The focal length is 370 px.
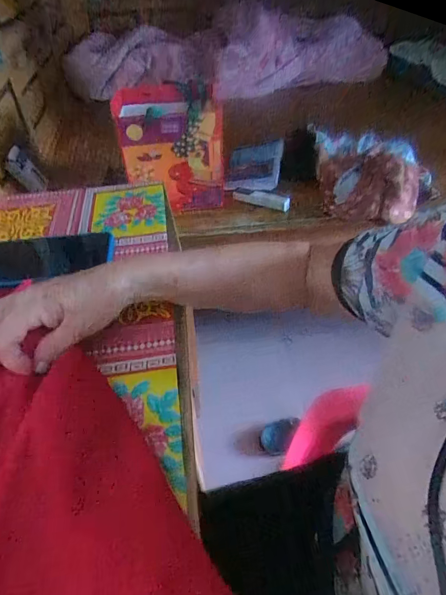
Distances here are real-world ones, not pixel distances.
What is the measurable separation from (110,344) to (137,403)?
2.82 inches

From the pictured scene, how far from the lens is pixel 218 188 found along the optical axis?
38.09 inches

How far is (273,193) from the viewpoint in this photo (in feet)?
3.37

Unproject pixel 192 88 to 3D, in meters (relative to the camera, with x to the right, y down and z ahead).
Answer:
(-0.089, -0.600, 1.073)

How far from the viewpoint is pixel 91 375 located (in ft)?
1.03

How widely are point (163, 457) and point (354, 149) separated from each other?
1.08m

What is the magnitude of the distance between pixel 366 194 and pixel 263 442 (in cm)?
72.3

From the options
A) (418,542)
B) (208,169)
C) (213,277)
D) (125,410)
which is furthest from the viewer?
(208,169)

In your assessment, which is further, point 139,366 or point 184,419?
point 139,366

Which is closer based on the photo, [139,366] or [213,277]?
[139,366]

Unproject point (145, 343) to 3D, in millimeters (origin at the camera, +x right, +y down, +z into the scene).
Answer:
(-72, 42, 348)

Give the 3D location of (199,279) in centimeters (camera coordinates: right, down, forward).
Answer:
(-2.3, -1.8, 36.8)

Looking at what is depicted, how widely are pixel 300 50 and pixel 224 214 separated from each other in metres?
0.55

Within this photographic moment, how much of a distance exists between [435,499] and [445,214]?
0.640ft

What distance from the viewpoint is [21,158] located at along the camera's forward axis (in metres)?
0.97

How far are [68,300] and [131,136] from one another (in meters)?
0.67

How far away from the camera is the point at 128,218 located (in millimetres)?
501

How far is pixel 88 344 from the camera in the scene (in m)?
0.35

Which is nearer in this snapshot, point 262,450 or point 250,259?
point 250,259

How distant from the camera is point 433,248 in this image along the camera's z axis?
0.886 ft

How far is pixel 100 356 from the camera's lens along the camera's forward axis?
33.9cm

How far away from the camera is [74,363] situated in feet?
1.06

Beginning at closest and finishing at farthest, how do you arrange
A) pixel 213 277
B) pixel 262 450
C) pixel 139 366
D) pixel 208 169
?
pixel 139 366, pixel 213 277, pixel 208 169, pixel 262 450
